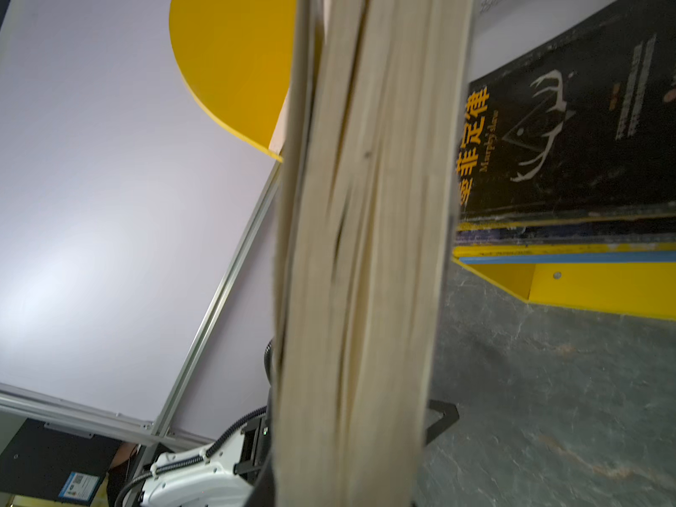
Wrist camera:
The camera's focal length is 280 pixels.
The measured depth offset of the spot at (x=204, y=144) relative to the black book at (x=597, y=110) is 43 centimetres.
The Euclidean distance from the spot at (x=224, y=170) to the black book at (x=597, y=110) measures 63 centimetres.
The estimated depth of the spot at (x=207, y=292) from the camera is 68 centimetres.
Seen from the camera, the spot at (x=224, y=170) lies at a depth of 65 centimetres.
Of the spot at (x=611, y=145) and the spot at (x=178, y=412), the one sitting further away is the spot at (x=178, y=412).
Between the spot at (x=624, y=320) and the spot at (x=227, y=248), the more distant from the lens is the spot at (x=227, y=248).
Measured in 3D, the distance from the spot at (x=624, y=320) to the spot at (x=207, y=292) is 72 centimetres.
